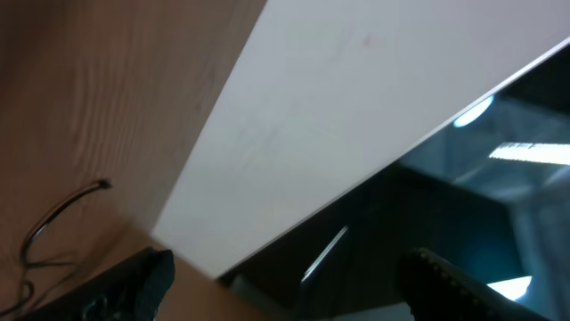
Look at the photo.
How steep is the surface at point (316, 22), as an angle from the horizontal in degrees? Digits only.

89

